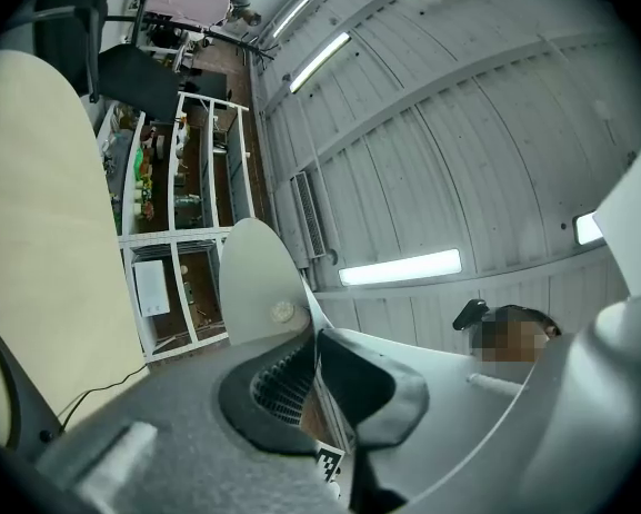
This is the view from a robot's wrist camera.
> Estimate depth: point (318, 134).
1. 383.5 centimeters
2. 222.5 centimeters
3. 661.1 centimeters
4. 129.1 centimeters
2
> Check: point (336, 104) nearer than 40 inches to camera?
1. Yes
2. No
2
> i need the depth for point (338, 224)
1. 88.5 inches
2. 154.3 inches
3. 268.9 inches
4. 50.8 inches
1
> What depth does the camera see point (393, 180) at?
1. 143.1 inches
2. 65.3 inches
2
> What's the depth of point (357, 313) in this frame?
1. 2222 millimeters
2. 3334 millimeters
1
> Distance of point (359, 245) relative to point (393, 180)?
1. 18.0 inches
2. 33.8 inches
2
